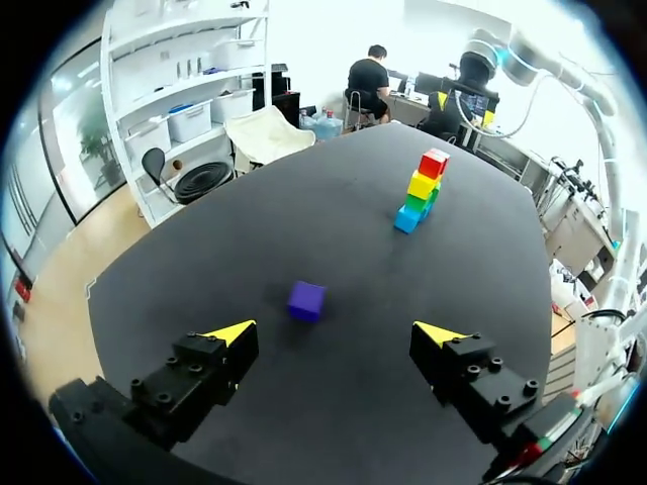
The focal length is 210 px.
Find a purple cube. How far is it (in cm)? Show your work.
Position in the image: (305, 301)
Edge pixels: (289, 298), (322, 306)
Size in the image = sqrt((322 - 289)**2 + (306 - 298)**2) = 34 px
Actual size ~ 3.3 cm
Depth = focal length * actual size / size in the image = 210 * 3.3 / 34 = 20.4 cm
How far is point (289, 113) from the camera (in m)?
1.603
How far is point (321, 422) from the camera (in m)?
0.147
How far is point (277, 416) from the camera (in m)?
0.147
